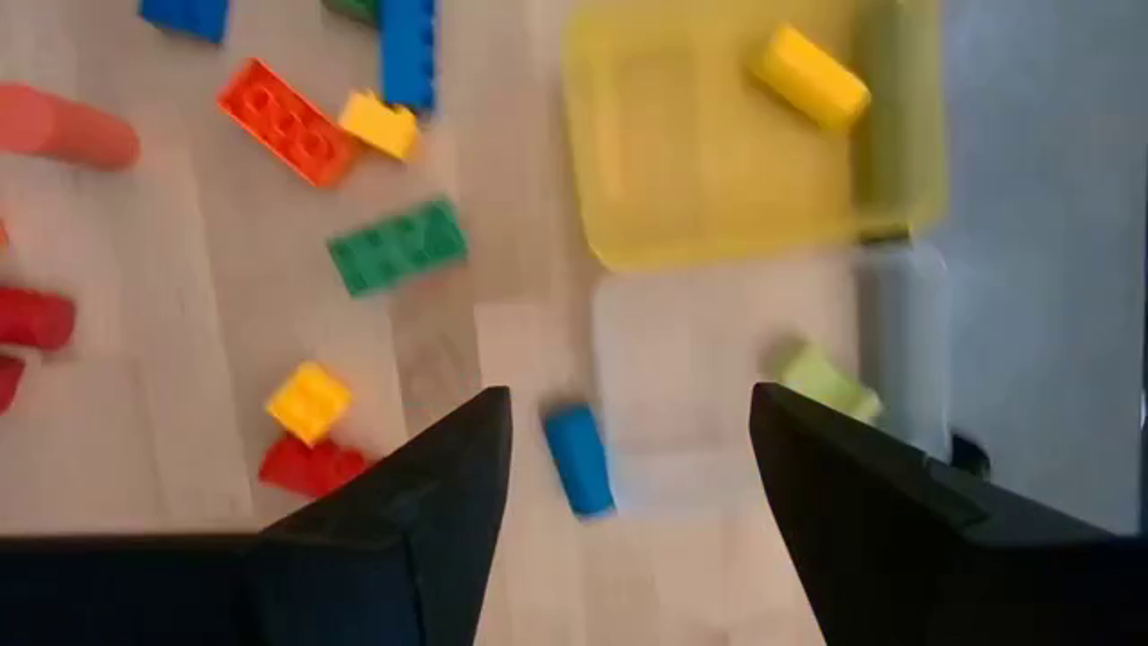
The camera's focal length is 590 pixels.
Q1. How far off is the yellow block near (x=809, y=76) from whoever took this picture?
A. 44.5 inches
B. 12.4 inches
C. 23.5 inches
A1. B

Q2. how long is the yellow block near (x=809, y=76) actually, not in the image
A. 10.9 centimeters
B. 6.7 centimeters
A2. B

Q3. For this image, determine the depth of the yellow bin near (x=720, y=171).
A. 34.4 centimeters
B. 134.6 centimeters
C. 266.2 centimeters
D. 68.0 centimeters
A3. A

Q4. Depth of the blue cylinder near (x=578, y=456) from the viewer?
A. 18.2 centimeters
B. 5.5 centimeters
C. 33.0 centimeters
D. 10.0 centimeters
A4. C

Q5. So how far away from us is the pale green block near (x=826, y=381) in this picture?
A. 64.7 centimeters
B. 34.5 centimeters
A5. B

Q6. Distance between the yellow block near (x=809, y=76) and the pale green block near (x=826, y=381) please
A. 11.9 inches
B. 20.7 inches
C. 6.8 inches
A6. C

